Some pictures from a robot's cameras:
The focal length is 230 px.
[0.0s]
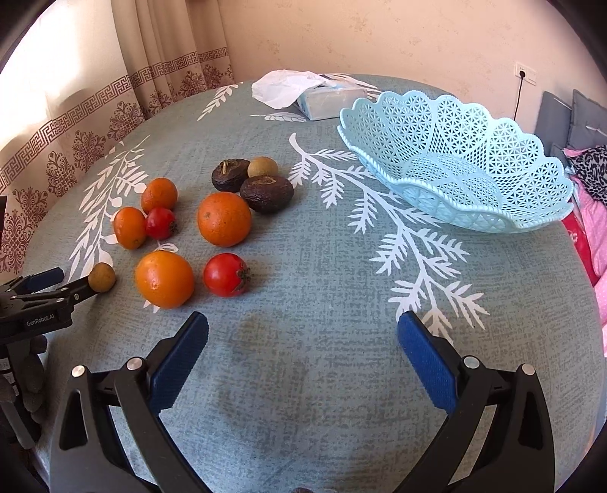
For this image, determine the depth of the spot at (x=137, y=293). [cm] Roughly 14.8cm.
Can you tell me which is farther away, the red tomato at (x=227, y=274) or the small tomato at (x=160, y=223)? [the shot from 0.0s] That's the small tomato.
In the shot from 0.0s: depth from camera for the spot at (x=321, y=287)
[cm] Looks like 13.5cm.
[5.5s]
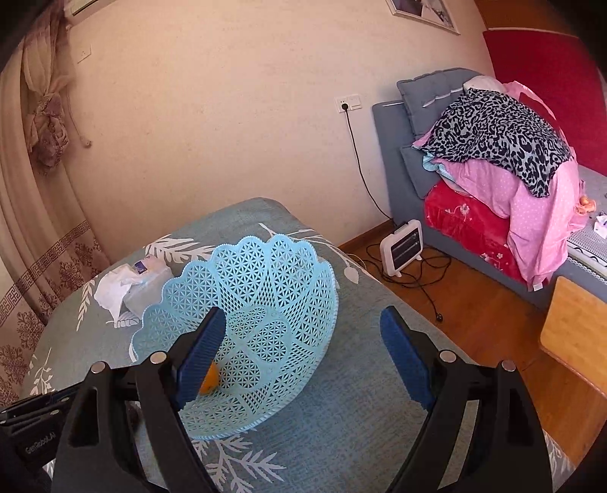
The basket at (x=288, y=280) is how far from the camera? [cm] Approximately 24.1cm.
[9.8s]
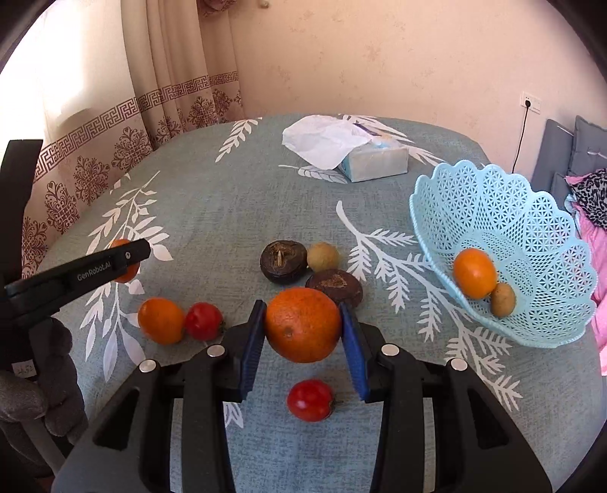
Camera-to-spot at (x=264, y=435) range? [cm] Looks like 10.9cm.
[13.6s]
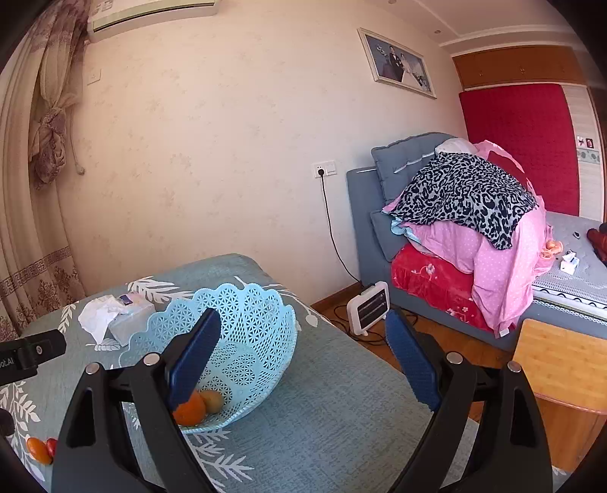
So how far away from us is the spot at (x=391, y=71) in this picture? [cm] Around 156.9cm.
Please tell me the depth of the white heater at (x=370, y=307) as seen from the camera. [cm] Roughly 126.8cm.
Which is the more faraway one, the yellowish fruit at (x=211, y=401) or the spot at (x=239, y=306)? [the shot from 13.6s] The spot at (x=239, y=306), I'd say.
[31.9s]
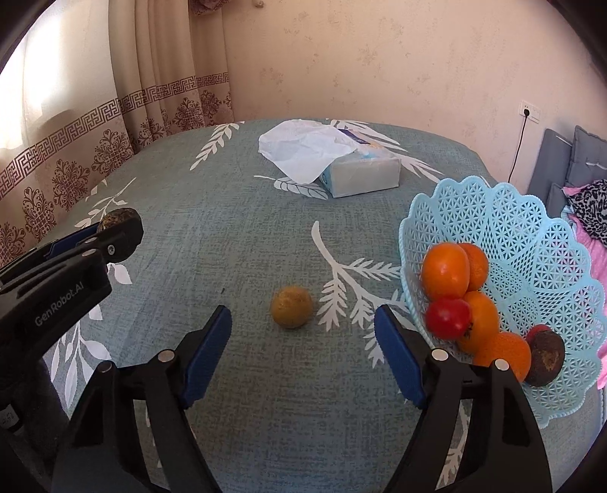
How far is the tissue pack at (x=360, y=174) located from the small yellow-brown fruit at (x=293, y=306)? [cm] It comes to 16.7cm.
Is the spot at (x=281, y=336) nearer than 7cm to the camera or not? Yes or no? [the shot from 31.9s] no
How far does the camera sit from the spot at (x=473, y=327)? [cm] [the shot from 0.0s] It's 10.3cm away.
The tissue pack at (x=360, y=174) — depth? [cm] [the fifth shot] Maybe 23.9cm.
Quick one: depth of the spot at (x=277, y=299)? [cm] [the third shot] Approximately 11.2cm.
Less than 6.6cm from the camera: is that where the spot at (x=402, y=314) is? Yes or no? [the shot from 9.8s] no
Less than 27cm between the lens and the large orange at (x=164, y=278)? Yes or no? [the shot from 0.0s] yes
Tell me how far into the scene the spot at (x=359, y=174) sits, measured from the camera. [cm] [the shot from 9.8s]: Roughly 27.7cm.
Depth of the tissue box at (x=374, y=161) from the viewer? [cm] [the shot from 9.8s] Roughly 26.9cm from the viewpoint.
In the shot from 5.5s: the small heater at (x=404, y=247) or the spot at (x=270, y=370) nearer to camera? Looks like the spot at (x=270, y=370).
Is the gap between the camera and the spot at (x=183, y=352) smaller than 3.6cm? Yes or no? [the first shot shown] no
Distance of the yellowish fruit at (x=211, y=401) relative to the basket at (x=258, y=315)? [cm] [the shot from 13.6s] approx 12.7cm
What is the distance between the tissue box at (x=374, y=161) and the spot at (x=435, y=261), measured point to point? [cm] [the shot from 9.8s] Approximately 17.8cm.
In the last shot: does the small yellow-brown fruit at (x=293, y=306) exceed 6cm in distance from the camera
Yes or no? yes
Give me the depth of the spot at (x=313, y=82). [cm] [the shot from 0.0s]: 24.9cm from the camera.
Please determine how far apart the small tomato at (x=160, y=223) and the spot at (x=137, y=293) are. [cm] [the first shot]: roughly 6.1cm
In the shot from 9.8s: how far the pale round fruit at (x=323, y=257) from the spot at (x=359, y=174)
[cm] My estimate is 15.0cm.
